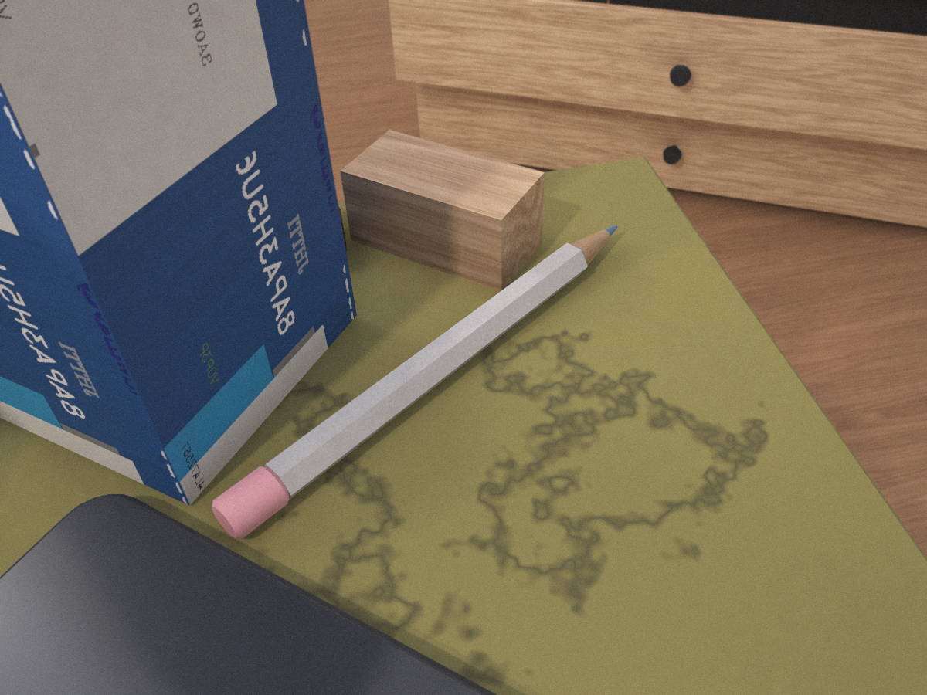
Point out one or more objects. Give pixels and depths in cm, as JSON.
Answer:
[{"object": "pencil", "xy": [398, 391], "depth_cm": 20.7}]

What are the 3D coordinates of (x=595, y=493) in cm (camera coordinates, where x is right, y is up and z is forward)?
(3.1, -3.4, 19.5)

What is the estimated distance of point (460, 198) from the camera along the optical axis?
0.237 meters

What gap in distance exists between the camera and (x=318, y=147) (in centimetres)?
19.9

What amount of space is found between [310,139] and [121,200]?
57 millimetres

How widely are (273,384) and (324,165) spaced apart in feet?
0.183

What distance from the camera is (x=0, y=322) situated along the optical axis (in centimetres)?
17.8

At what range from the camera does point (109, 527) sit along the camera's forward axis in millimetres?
183

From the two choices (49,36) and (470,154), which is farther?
(470,154)

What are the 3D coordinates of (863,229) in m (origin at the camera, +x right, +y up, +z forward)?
(0.591, 0.174, 1.242)

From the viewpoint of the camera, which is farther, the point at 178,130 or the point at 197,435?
the point at 197,435

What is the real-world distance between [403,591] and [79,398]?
0.082 metres

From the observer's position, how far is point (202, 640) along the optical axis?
16.3cm

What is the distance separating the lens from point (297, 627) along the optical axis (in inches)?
6.48

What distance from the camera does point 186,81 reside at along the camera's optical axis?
6.09 inches

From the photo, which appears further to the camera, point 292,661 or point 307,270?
point 307,270

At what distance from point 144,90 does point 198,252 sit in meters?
0.036

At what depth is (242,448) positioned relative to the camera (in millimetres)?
208
